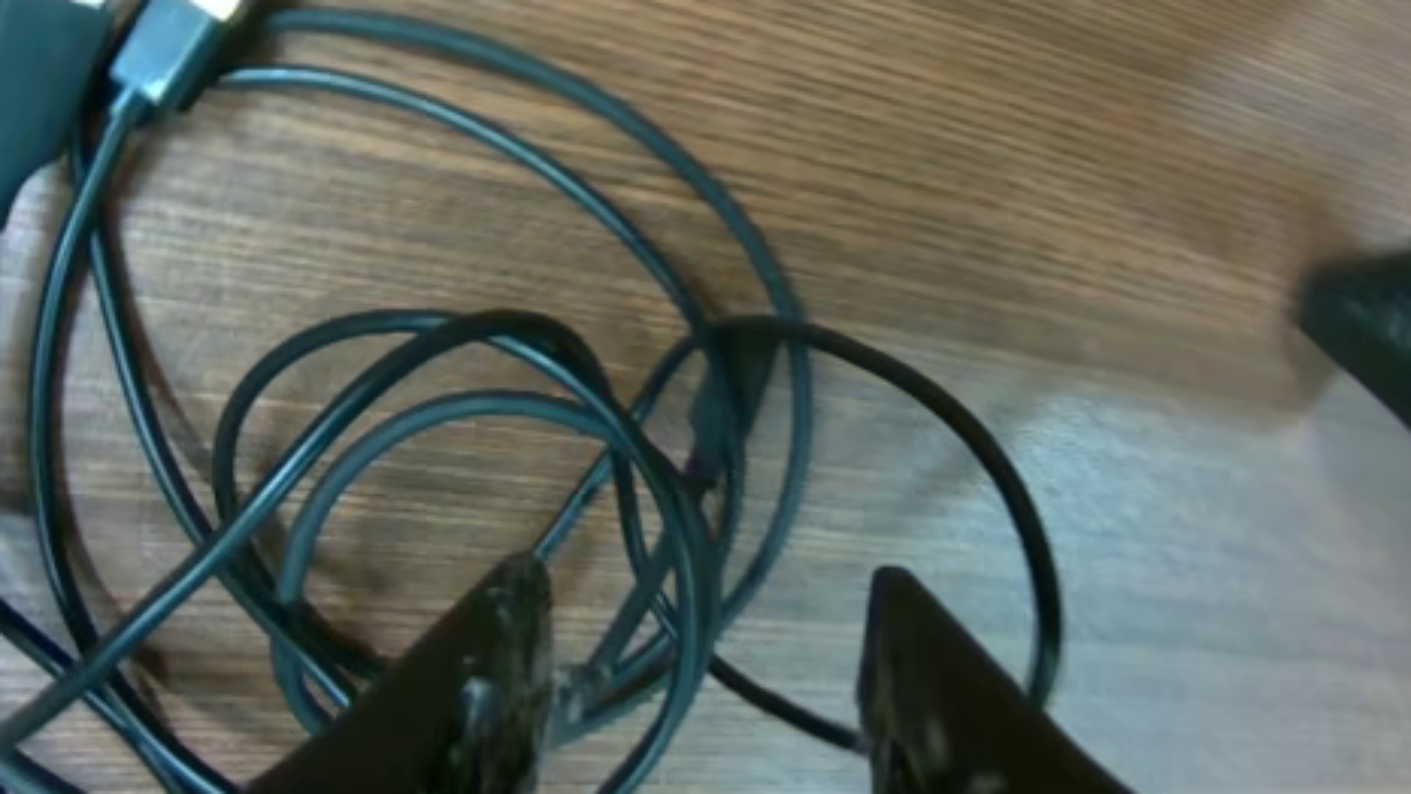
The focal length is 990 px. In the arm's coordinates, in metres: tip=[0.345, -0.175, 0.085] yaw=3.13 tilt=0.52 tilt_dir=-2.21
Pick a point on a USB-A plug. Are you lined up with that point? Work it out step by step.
USB-A plug: at (183, 31)
Going straight down, the gripper lands at: (557, 428)
Offset right in the picture: about -0.060 m
Offset up in the picture: about 0.066 m
Picture right, in the arm's axes = (cos(yaw), sin(yaw)) = (cos(3.13), sin(3.13)) = (-1.000, 0.012)
Picture up, in the arm's axes = (-sin(yaw), cos(yaw)) = (-0.012, -1.000)
Move = offset right * picture right + offset up * picture up = -0.060 * (-1.000, 0.012) + 0.066 * (-0.012, -1.000) = (0.059, -0.067) m
Target = tip + move = (0.345, -0.175) + (0.059, -0.067) = (0.404, -0.242) m
Length of the move = sqrt(0.059^2 + (-0.067)^2) = 0.089 m
Lined up (within 0.02 m)? 0.089 >= 0.02, so no
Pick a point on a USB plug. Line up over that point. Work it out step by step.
USB plug: at (46, 10)
Going straight down, the gripper lands at: (557, 428)
Offset right in the picture: about -0.078 m
Offset up in the picture: about 0.068 m
Picture right, in the arm's axes = (cos(yaw), sin(yaw)) = (cos(3.13), sin(3.13)) = (-1.000, 0.012)
Picture up, in the arm's axes = (-sin(yaw), cos(yaw)) = (-0.012, -1.000)
Move = offset right * picture right + offset up * picture up = -0.078 * (-1.000, 0.012) + 0.068 * (-0.012, -1.000) = (0.077, -0.069) m
Target = tip + move = (0.345, -0.175) + (0.077, -0.069) = (0.422, -0.244) m
Length of the move = sqrt(0.077^2 + (-0.069)^2) = 0.103 m
Lined up before moving (within 0.02 m)? 0.103 >= 0.02, so no
